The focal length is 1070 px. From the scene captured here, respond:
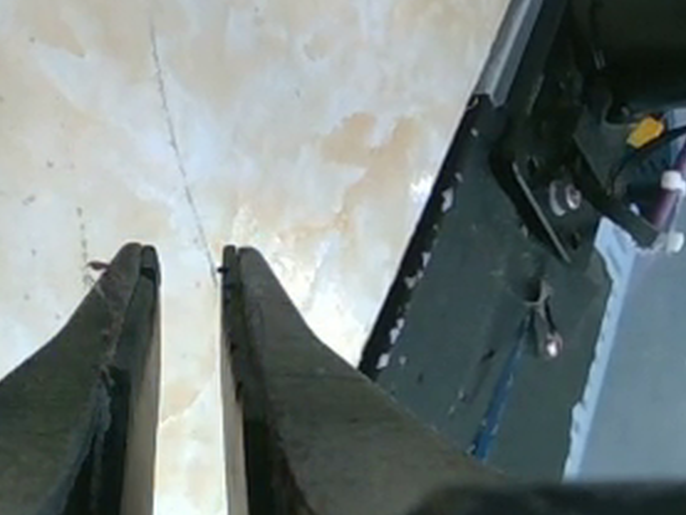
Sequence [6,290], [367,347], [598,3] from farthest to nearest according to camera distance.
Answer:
1. [598,3]
2. [367,347]
3. [6,290]

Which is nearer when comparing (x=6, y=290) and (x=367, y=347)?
(x=6, y=290)

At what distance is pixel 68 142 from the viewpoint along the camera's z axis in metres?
0.229

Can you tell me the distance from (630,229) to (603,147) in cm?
3.7

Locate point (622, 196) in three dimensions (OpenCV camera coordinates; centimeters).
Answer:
(11.0, -2.6, 44.8)

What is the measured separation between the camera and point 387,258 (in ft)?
1.096

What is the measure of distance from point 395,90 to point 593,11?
0.402 ft

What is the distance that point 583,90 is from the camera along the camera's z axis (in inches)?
16.82

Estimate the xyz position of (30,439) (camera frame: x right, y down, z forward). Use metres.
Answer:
(-0.025, 0.014, 0.084)

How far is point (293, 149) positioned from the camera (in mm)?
297

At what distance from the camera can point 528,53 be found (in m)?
0.409

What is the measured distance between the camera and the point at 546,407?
0.406 metres

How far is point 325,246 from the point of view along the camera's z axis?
1.010 ft

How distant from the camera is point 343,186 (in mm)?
316

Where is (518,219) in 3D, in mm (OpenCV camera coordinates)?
(61, -15, 399)

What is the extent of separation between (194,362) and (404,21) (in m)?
0.144

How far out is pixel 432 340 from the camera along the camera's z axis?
350mm

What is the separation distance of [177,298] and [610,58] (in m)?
0.238

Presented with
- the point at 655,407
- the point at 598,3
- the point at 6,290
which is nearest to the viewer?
the point at 6,290

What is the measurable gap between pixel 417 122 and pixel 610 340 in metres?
0.152

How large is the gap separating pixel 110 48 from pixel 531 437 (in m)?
0.224

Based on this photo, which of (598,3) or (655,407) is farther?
(655,407)
